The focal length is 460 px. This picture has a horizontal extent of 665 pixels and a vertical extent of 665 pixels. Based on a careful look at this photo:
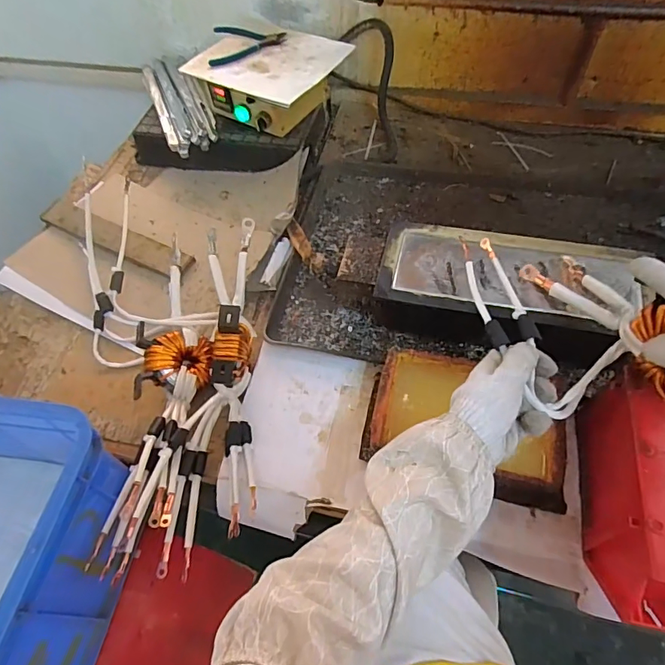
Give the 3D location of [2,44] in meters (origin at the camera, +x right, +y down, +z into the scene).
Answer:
(-0.814, -0.712, 1.136)

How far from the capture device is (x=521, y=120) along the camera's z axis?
0.92m

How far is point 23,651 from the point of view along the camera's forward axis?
427 mm

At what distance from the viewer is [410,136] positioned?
2.982 feet

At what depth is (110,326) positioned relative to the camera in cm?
71.5

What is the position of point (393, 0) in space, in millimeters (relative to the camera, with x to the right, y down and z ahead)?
(107, -585, 810)

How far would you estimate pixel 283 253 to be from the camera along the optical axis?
73.1cm

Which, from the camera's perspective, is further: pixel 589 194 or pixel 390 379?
pixel 589 194

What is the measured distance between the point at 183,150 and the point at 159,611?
72.3 cm

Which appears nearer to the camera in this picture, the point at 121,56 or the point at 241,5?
the point at 241,5

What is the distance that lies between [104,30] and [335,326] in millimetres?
917

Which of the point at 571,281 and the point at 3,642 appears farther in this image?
the point at 571,281

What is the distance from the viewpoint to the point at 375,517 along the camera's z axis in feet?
1.16

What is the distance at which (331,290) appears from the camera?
69.5 cm

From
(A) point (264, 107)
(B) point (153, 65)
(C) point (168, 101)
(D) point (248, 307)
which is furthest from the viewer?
(B) point (153, 65)

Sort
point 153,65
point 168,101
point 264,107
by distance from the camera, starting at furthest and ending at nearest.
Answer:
point 153,65 → point 168,101 → point 264,107

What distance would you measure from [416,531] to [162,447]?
1.065ft

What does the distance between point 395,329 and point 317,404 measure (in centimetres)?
15.4

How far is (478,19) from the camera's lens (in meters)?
0.81

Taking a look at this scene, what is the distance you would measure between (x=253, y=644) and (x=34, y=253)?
766 mm

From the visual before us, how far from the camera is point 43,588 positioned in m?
0.44

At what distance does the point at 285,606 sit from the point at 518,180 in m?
0.75

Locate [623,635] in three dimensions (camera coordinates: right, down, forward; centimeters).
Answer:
(66.9, 69.6, 105.9)
